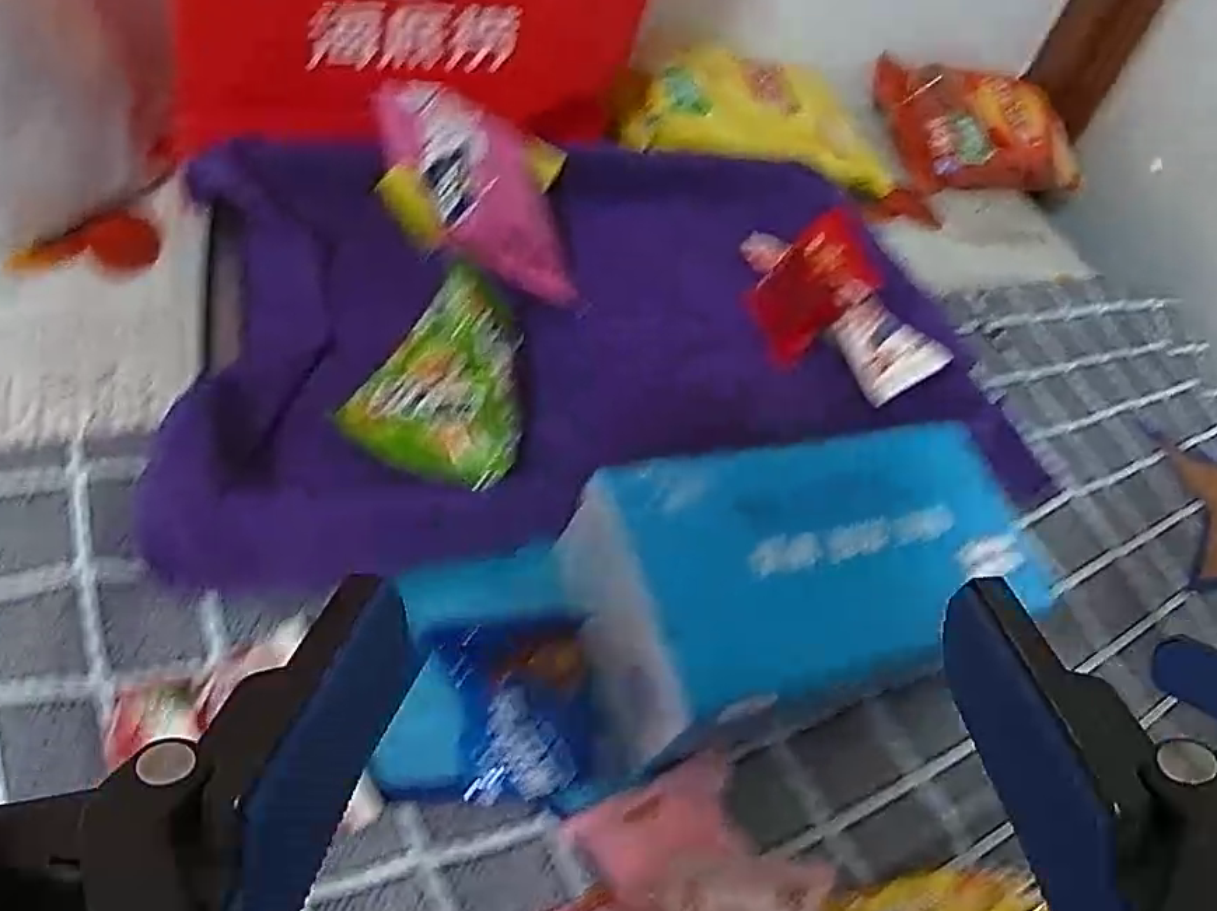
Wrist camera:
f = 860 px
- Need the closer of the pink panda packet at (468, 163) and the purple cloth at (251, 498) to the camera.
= purple cloth
